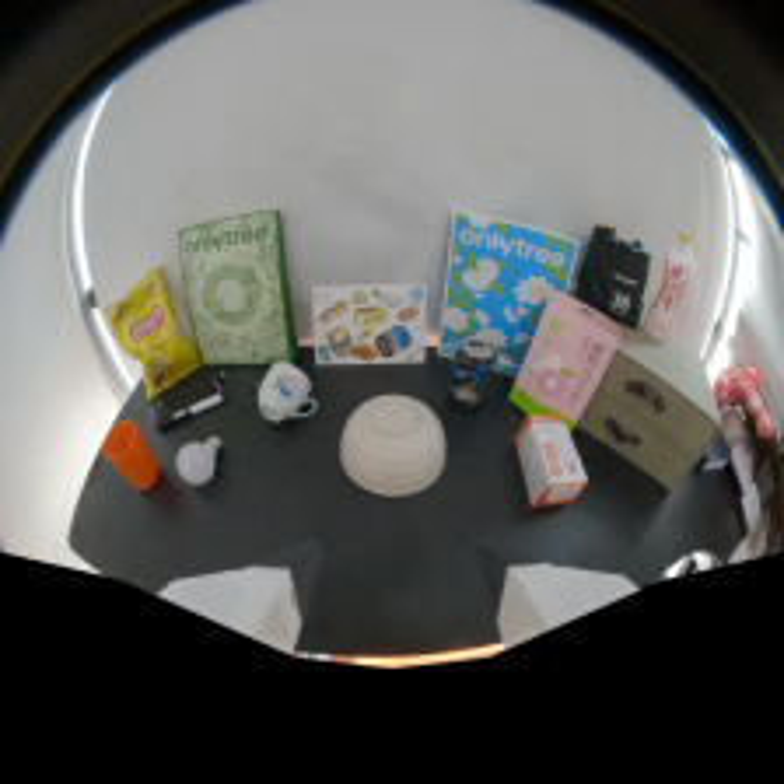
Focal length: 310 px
Which direction, left or right, would you tug the yellow chip bag at (145,323) to get it nearer the middle of the image?

right

Someone directly in front of the camera, looking back at it, wants to face the yellow chip bag at (145,323). Should they turn right or left?

right

